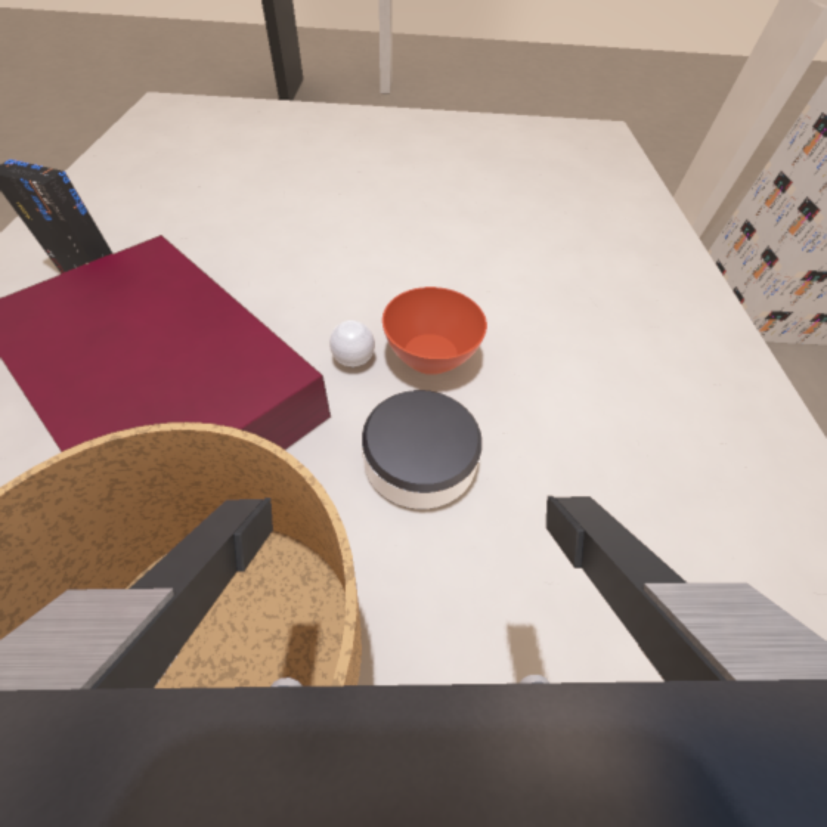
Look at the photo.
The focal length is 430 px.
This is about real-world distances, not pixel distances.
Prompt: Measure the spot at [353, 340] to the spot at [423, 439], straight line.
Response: 10.9 centimetres

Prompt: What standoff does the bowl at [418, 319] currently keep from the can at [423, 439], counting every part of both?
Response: 2.2 centimetres

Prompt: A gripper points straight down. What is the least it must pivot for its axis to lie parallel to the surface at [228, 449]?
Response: 2 deg

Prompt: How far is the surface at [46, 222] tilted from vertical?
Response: 0 deg

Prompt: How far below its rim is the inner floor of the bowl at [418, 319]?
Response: 3.8 centimetres

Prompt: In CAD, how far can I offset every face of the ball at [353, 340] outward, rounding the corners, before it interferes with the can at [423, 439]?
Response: 5.4 centimetres

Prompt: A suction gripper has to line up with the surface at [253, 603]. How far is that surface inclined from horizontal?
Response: 0 deg

